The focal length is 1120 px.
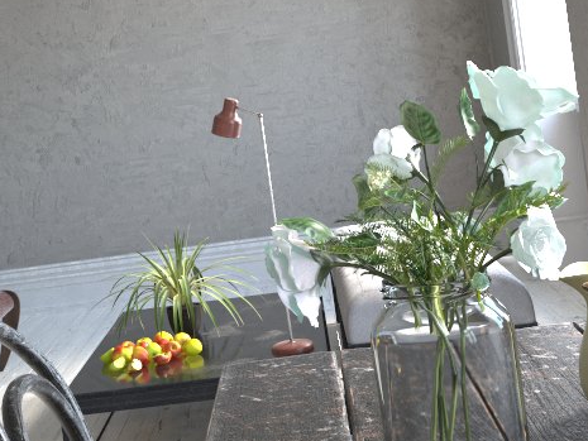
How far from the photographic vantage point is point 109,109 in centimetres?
647

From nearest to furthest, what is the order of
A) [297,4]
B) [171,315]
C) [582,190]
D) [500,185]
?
[500,185]
[171,315]
[582,190]
[297,4]

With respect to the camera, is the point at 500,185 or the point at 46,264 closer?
the point at 500,185

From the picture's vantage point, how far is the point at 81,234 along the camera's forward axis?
21.5 feet

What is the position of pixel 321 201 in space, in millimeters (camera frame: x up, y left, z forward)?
(113, -158, 6544)

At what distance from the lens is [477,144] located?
6.51m

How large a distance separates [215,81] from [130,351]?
2.98m

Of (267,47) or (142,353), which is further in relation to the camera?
(267,47)

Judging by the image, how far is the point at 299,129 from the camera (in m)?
6.49

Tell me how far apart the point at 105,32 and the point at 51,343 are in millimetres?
1860

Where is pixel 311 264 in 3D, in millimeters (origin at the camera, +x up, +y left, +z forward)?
(-41, -16, 1055)

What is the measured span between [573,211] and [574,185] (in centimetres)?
13

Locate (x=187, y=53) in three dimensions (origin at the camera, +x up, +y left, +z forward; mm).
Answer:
(969, 617, 6433)

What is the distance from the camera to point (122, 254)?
6.58 metres

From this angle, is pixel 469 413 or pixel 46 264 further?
pixel 46 264

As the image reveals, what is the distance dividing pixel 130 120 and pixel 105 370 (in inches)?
118

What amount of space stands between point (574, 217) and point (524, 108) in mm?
4749

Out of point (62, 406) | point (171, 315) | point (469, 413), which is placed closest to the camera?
point (469, 413)

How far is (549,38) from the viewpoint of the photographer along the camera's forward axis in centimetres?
558

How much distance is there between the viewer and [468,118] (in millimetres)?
1112

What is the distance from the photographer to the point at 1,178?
6.52 metres

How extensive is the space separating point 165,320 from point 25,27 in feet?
8.89

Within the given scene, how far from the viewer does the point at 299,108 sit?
6.48 m
